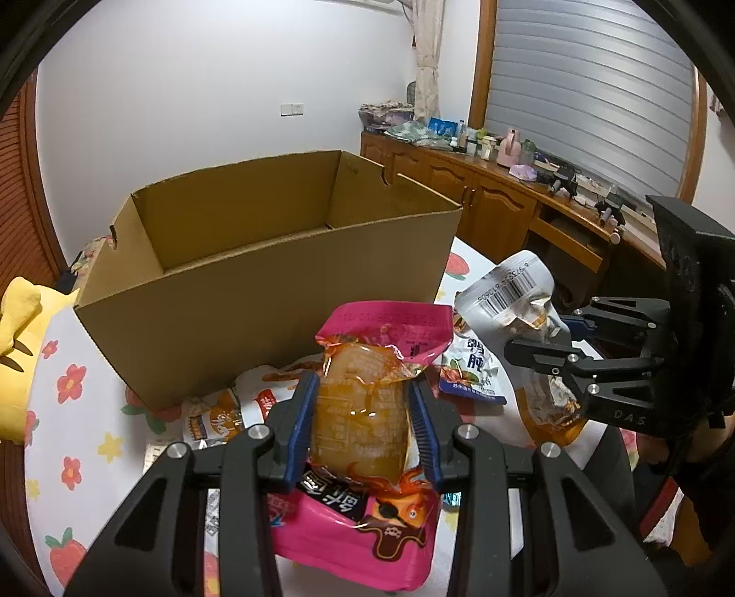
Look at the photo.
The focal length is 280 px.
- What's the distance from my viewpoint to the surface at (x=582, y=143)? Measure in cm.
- Roughly 101.3 centimeters
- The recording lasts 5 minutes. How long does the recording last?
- 5 minutes
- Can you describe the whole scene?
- Two black grippers are at work over a table with a printed white cloth, each with a food packet at its jaws. More packets lie on the table beside an open cardboard box. Behind is a white wall and a long wooden counter with various items on it, below a window with closed blinds.
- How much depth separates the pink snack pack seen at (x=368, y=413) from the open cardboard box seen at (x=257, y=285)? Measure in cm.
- Roughly 7.2 centimeters
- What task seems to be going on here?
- Picking up food packets, perhaps to box them
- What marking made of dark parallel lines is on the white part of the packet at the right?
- A barcode
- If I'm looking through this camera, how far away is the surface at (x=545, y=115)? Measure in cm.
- Roughly 113.7 centimeters
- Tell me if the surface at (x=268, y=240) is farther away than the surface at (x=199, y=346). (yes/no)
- Yes
